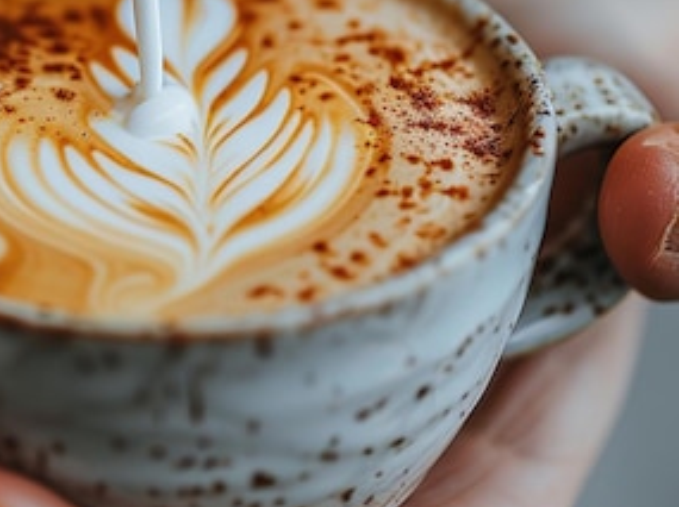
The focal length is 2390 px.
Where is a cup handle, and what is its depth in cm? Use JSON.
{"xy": [577, 241], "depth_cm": 36.7}
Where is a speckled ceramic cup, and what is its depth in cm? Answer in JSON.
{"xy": [217, 386], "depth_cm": 29.1}
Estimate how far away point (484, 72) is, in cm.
36.2
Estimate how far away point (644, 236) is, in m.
0.352
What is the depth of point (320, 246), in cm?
32.1
